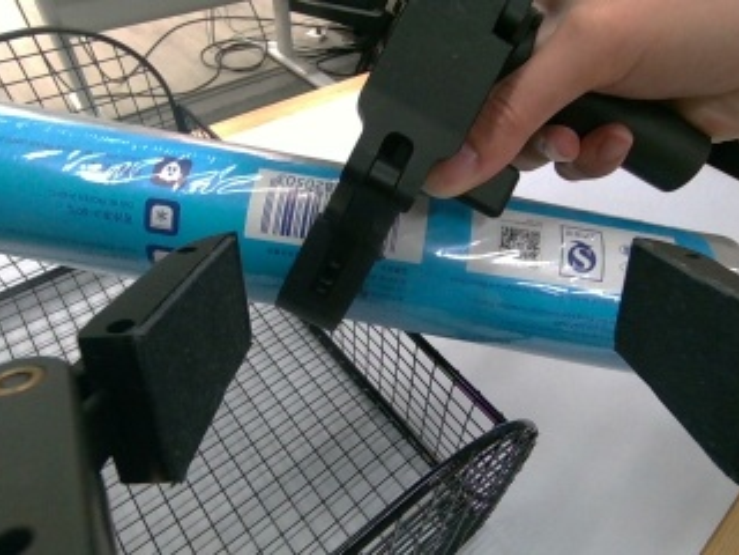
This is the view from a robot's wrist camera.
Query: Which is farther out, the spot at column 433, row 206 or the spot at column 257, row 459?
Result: the spot at column 257, row 459
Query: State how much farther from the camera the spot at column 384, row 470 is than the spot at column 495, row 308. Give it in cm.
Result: 12.0 centimetres
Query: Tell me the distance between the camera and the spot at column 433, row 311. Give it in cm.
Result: 17.2 centimetres
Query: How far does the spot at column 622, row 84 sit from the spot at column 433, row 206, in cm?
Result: 6.9 centimetres
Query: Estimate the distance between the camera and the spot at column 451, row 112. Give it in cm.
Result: 13.1 centimetres
